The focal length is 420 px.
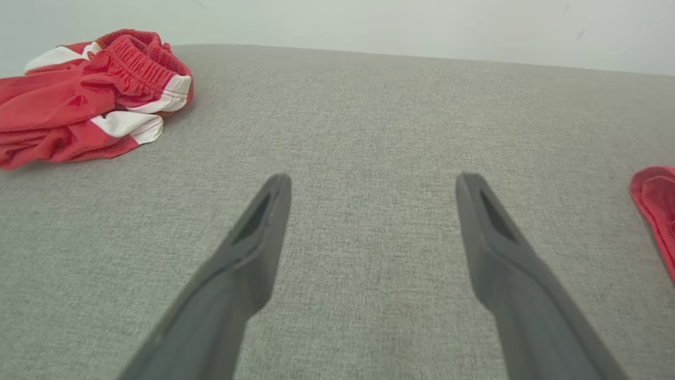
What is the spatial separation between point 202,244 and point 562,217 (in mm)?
209

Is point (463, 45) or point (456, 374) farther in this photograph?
point (463, 45)

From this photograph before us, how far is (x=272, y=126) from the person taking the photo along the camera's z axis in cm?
31.8

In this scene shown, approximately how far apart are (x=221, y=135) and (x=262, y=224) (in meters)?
0.236

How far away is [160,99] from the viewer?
30.5cm

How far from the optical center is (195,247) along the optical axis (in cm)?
23.0

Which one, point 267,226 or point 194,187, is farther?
point 194,187

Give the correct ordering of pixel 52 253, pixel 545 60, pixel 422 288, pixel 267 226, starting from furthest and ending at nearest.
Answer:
pixel 545 60, pixel 52 253, pixel 422 288, pixel 267 226

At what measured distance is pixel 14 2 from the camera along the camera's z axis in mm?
642

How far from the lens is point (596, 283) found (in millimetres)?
206

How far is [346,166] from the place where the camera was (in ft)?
0.907

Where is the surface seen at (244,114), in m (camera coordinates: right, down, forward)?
(-0.075, -0.061, 0.332)

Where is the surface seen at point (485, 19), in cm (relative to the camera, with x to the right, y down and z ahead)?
(21.5, -25.1, 58.0)

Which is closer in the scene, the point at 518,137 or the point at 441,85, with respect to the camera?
the point at 518,137

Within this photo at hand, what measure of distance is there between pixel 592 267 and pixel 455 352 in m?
0.093

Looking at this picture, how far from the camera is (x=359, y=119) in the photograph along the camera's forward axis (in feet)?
1.058

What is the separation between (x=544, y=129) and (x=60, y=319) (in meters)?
0.330

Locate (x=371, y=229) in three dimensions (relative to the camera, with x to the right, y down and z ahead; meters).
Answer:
(0.019, 0.022, 0.235)

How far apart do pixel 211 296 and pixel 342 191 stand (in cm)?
18.6

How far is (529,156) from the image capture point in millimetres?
280

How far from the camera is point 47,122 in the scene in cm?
27.4

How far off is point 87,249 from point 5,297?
41 millimetres

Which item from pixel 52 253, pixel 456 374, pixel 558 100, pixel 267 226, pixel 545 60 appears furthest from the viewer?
pixel 545 60
